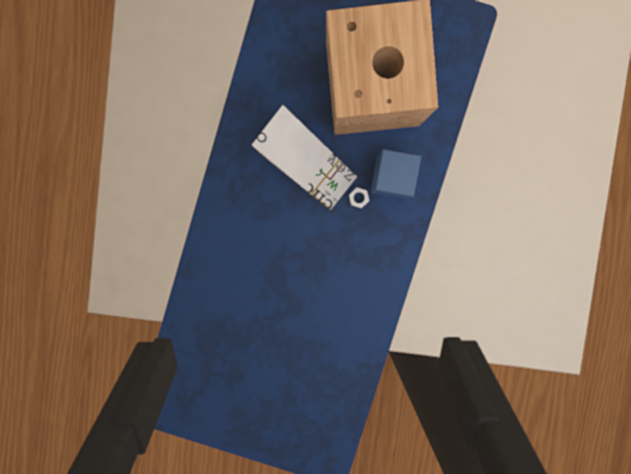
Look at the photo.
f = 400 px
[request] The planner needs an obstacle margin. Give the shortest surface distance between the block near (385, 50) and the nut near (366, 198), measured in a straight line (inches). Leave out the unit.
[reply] 2
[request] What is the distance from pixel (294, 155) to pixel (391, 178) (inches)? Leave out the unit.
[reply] 4
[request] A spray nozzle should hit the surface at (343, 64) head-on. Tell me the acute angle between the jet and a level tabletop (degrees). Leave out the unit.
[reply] 90
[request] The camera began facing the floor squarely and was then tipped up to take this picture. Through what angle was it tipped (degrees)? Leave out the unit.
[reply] 3
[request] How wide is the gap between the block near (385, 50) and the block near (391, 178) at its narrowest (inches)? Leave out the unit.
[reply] 1
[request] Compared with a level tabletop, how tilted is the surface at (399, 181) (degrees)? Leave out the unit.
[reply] 0
